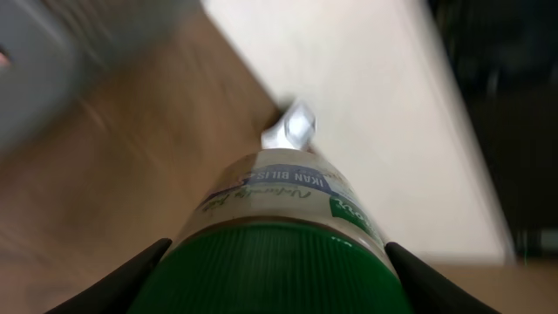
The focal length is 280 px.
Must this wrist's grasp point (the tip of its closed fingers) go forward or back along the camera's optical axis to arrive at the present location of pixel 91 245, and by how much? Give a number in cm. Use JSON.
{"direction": "forward", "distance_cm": 29.2}

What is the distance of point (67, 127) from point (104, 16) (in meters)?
0.190

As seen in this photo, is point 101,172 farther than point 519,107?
No

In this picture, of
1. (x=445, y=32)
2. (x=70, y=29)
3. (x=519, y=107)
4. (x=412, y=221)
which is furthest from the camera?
(x=412, y=221)

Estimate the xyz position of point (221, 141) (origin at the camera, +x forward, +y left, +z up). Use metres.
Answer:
(0.576, 0.121, 0.032)

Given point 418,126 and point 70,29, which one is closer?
point 70,29

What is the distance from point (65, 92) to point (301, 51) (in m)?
0.426

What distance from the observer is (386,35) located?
1.698 ft

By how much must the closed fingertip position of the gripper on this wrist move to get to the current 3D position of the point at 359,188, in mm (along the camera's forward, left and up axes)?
(825, -256, -68)

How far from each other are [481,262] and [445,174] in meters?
0.468

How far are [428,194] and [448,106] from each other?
1.080ft

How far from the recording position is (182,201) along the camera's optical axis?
496 mm

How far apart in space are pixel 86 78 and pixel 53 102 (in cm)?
6.0

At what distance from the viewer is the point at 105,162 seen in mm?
416

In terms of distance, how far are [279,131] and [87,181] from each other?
365mm

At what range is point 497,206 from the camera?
2.634ft

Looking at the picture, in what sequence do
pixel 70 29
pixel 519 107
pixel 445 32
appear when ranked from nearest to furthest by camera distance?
pixel 70 29 < pixel 445 32 < pixel 519 107

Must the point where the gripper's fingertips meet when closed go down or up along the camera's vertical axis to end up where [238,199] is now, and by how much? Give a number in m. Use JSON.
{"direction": "up", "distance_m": 0.023}

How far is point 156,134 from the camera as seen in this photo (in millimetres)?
478

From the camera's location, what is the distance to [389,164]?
78.2cm

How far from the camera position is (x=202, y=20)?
22.89 inches

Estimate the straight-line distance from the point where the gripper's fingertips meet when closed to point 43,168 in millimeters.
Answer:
405

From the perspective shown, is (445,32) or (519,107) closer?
(445,32)

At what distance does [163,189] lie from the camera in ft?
1.556

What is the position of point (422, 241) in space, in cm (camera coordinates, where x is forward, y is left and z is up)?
(104.9, -52.6, -31.2)

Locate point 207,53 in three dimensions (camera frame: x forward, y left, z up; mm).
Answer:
(579, 152, 213)

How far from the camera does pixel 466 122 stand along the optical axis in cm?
61.2
